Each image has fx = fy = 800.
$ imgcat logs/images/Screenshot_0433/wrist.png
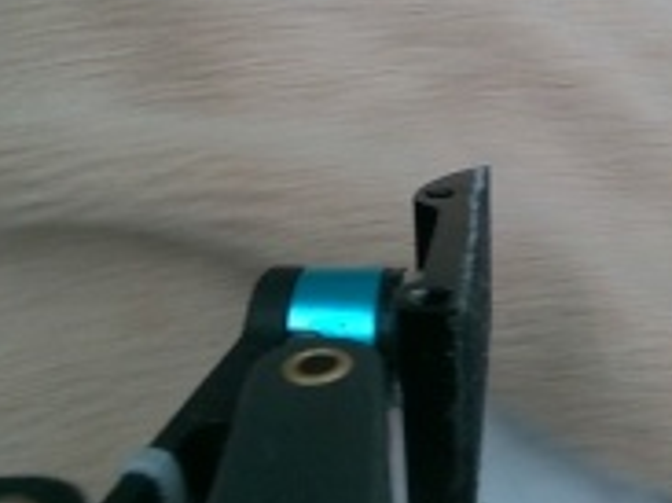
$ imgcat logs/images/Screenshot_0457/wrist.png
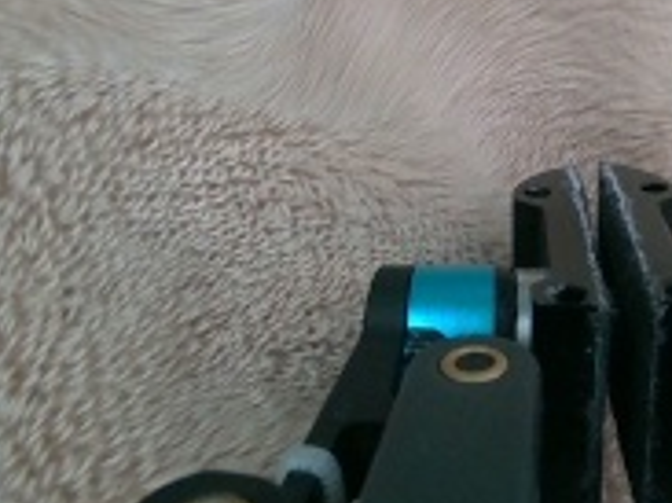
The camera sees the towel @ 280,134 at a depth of 13.8 cm.
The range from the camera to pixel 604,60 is 13.3 cm.
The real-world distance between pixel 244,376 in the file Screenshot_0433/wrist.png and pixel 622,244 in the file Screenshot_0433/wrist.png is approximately 14.0 cm.
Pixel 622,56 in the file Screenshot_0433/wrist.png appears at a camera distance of 22.2 cm.
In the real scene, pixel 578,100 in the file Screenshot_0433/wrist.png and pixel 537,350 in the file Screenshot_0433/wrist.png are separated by 8.0 cm, point to point.
